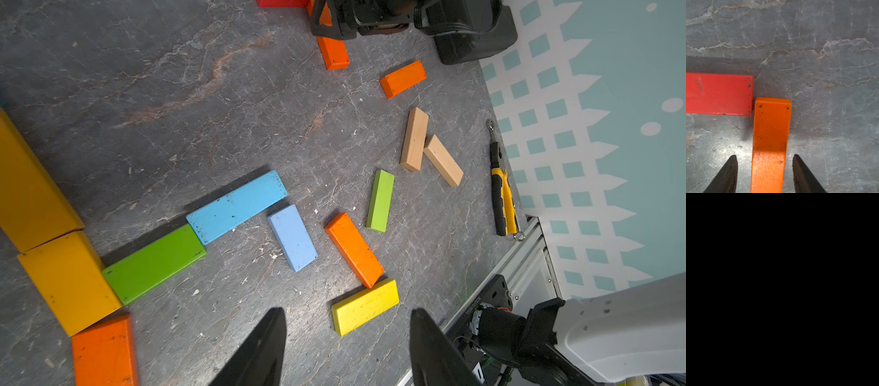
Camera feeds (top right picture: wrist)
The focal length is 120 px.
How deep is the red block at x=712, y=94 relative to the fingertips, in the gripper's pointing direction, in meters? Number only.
0.019
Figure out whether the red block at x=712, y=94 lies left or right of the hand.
left
